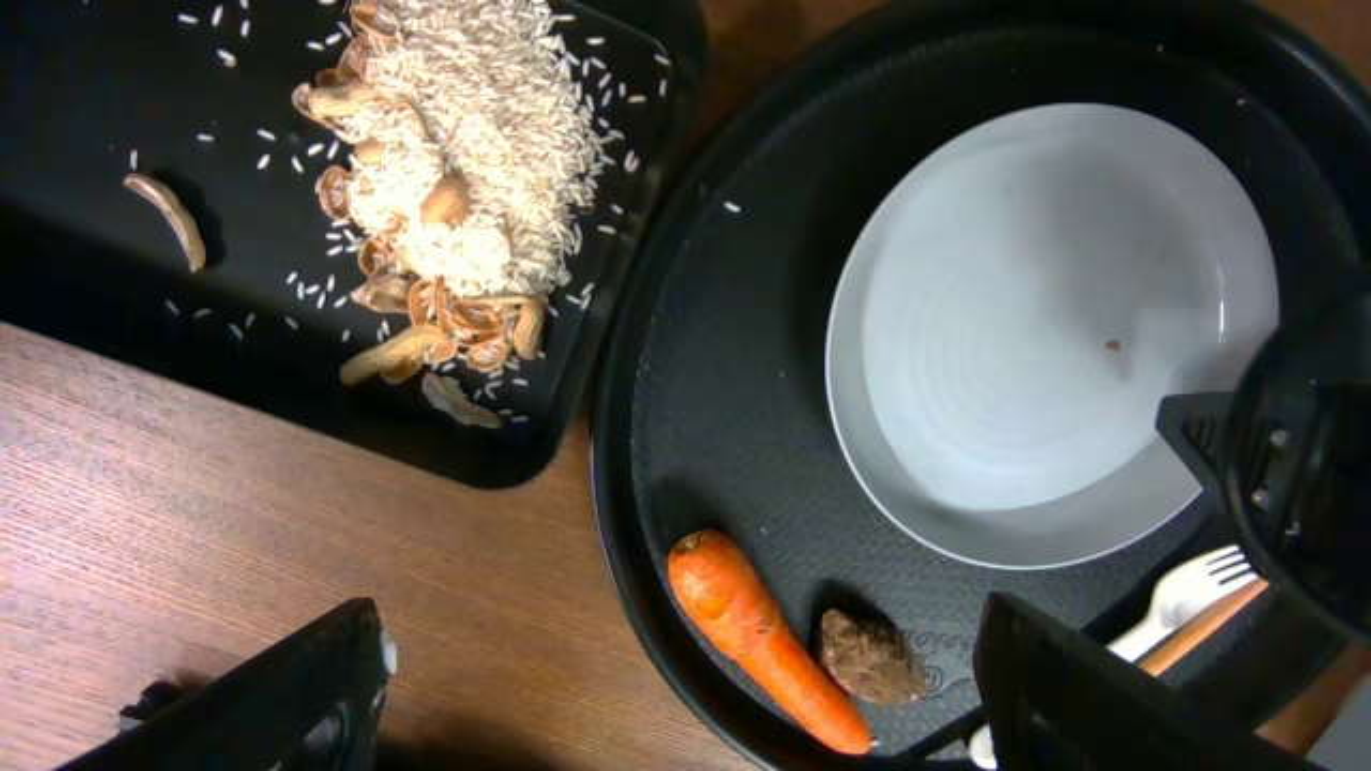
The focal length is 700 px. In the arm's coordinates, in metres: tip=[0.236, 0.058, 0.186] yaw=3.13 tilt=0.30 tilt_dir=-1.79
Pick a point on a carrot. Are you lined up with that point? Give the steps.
Carrot: pixel (725, 600)
Going straight down, the gripper lands at: (656, 392)
Offset right in the picture ≈ 0.027 m
Offset up in the picture ≈ -0.079 m
Picture right, in the arm's axes = (cos(yaw), sin(yaw)) = (cos(3.13), sin(3.13)) = (-1.000, 0.012)
Picture up, in the arm's axes = (-sin(yaw), cos(yaw)) = (-0.012, -1.000)
Move = offset right * picture right + offset up * picture up = 0.027 * (-1.000, 0.012) + (-0.079) * (-0.012, -1.000) = (-0.026, 0.079) m
Target = tip + move = (0.236, 0.058) + (-0.026, 0.079) = (0.210, 0.137) m
Length of the move = sqrt((-0.026)^2 + 0.079^2) = 0.083 m
Lined up (within 0.02 m)? 0.083 >= 0.02, so no
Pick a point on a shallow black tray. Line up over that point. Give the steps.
Shallow black tray: pixel (121, 84)
Going straight down, the gripper lands at: (656, 392)
Offset right in the picture ≈ -0.195 m
Offset up in the picture ≈ 0.115 m
Picture right, in the arm's axes = (cos(yaw), sin(yaw)) = (cos(3.13), sin(3.13)) = (-1.000, 0.012)
Picture up, in the arm's axes = (-sin(yaw), cos(yaw)) = (-0.012, -1.000)
Move = offset right * picture right + offset up * picture up = -0.195 * (-1.000, 0.012) + 0.115 * (-0.012, -1.000) = (0.194, -0.117) m
Target = tip + move = (0.236, 0.058) + (0.194, -0.117) = (0.430, -0.059) m
Length of the move = sqrt(0.194^2 + (-0.117)^2) = 0.227 m
Already lined up (within 0.02 m)? 0.227 >= 0.02, so no
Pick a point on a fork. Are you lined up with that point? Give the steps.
Fork: pixel (1215, 575)
Going straight down, the gripper lands at: (656, 392)
Offset right in the picture ≈ 0.260 m
Offset up in the picture ≈ -0.087 m
Picture right, in the arm's axes = (cos(yaw), sin(yaw)) = (cos(3.13), sin(3.13)) = (-1.000, 0.012)
Picture up, in the arm's axes = (-sin(yaw), cos(yaw)) = (-0.012, -1.000)
Move = offset right * picture right + offset up * picture up = 0.260 * (-1.000, 0.012) + (-0.087) * (-0.012, -1.000) = (-0.259, 0.090) m
Target = tip + move = (0.236, 0.058) + (-0.259, 0.090) = (-0.023, 0.148) m
Length of the move = sqrt((-0.259)^2 + 0.090^2) = 0.274 m
Lined up (within 0.02 m)? 0.274 >= 0.02, so no
